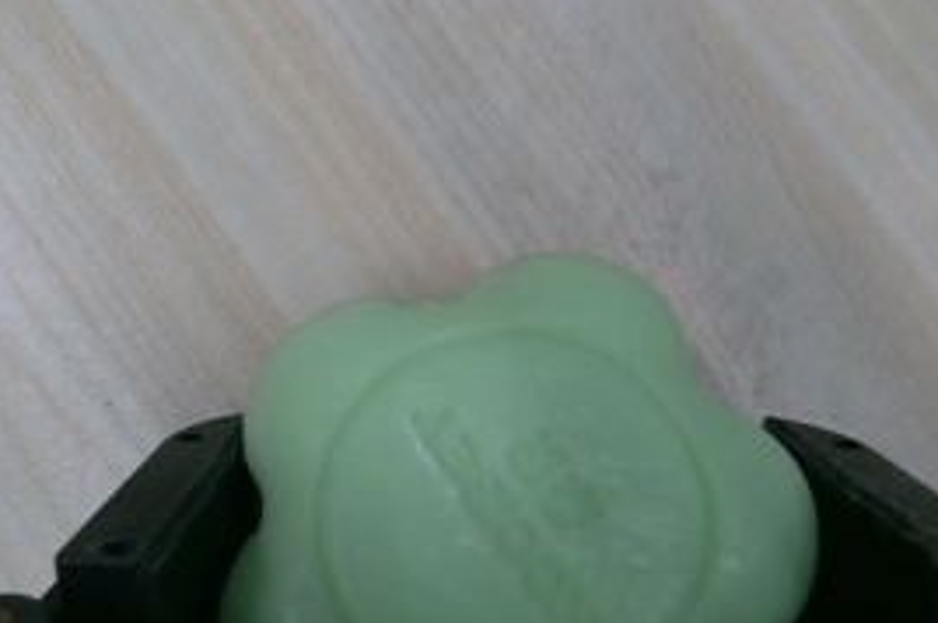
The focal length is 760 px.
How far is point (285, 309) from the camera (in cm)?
11.4
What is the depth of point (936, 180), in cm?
11.9
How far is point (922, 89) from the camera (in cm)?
11.9
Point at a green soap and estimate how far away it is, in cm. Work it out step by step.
Location: (530, 551)
Edges: (266, 505), (811, 573)
Span in the image = √((811 − 266)² + (573 − 505)²) = 549 px
Real span ≈ 5.4 cm
Depth = focal length × real span ÷ span in the image = 760 × 5.4 ÷ 549 = 7.5 cm
